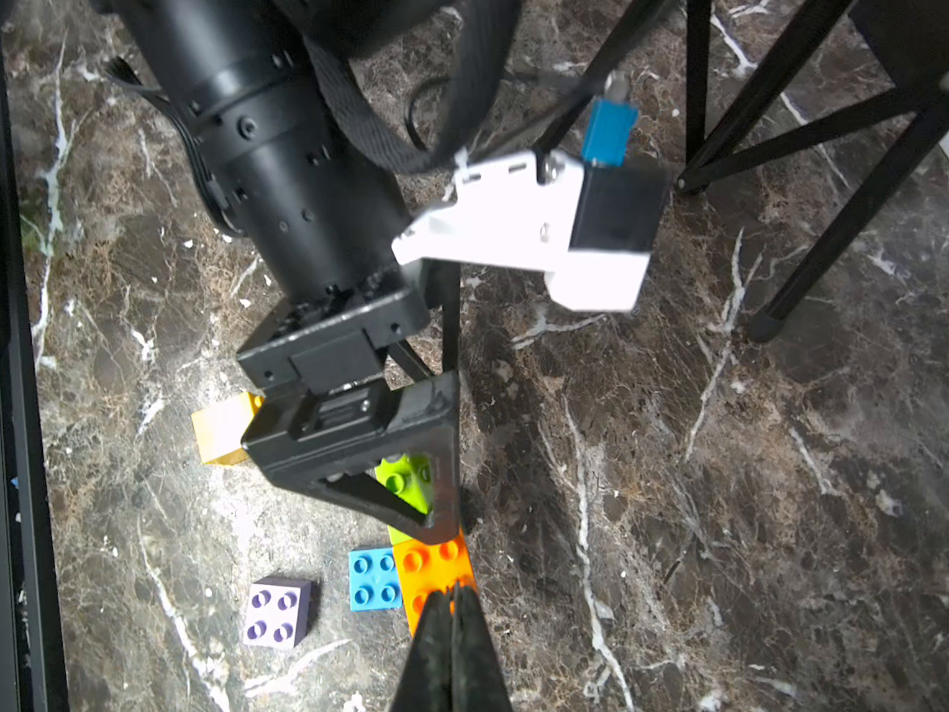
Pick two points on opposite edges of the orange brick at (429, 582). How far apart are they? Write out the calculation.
Real span ≈ 3.2 cm
Edges: (401, 589), (473, 572)
Span in the image = √((473 - 401)² + (589 - 572)²) = 74 px
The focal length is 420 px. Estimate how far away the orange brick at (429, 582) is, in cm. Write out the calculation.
Depth = focal length · real span / span in the image = 420 · 3.2 / 74 = 18.2 cm
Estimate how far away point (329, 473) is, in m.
0.134
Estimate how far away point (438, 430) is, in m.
0.123
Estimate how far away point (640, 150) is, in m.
0.334
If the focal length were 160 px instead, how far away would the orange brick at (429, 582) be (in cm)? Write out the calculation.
Depth = focal length · real span / span in the image = 160 · 3.2 / 74 = 6.9 cm
